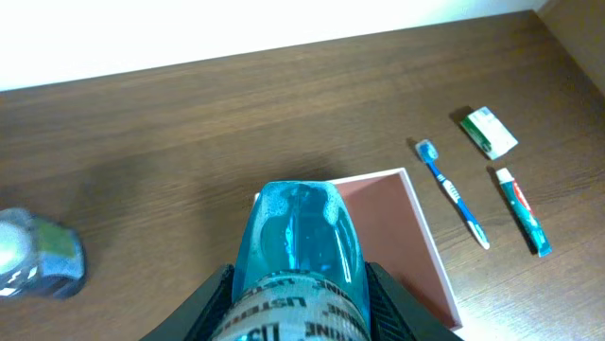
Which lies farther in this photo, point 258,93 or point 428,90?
point 428,90

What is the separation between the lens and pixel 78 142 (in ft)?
1.39

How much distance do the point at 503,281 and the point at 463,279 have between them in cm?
6.6

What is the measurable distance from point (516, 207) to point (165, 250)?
53.5cm

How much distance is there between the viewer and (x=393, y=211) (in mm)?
420

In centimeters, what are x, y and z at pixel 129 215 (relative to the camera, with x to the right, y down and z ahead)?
(-22.8, 5.8, 39.7)

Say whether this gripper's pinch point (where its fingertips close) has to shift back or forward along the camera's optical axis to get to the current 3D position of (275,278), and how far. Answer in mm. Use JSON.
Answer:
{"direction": "back", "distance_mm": 23}

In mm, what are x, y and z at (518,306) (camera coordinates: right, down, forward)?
(314, 198, 444)

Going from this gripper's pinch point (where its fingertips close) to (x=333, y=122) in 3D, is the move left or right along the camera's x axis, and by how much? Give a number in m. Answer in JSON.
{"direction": "right", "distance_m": 0.050}

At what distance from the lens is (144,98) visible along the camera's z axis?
0.47 meters

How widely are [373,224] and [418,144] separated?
16.5cm

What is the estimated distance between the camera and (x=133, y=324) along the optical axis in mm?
352

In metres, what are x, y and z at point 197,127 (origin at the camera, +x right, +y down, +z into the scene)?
(-0.162, -0.066, 0.464)

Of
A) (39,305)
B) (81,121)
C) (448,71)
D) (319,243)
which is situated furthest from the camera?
(448,71)

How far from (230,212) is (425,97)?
0.41 m

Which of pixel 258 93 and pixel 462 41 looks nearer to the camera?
pixel 258 93

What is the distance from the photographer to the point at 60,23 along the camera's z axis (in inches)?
14.91

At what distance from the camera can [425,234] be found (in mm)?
366

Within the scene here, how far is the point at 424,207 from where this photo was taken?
1.575 ft

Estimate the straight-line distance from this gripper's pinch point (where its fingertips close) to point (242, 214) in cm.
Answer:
34.1

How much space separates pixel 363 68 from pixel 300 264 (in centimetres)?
55.1

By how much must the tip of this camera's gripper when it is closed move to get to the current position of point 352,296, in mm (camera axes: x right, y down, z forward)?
(13, -1, -17)

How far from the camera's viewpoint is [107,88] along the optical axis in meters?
0.46

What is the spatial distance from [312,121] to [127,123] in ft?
0.92

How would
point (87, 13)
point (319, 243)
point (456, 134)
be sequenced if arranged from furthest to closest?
point (456, 134) > point (87, 13) > point (319, 243)

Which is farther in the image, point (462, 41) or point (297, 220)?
point (462, 41)

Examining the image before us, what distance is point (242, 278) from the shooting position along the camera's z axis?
0.08 meters
